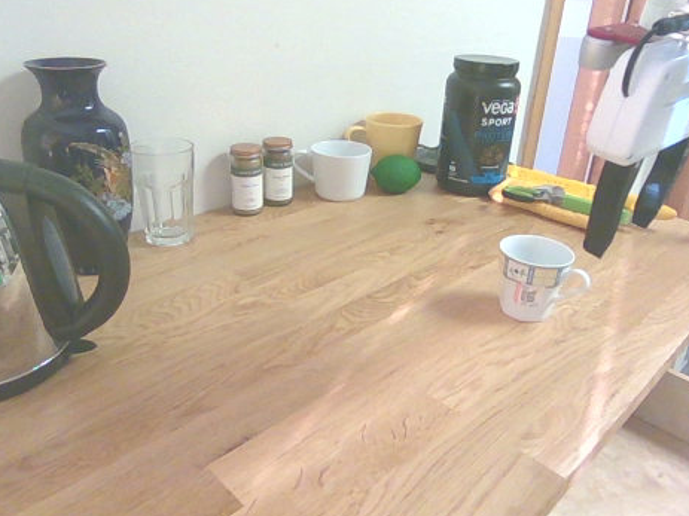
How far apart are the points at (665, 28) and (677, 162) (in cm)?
17.3
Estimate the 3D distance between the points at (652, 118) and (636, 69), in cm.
3.9
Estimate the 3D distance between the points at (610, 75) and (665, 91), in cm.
3.7
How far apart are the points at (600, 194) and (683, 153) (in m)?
0.103
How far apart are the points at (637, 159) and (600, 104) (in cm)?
6.1
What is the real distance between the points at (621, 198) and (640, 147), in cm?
6.0
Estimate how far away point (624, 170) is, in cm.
44.6
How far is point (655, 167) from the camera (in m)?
0.526
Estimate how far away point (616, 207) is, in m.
0.465
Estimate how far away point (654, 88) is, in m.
0.382
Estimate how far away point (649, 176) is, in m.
0.532
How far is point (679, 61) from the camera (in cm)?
38.5
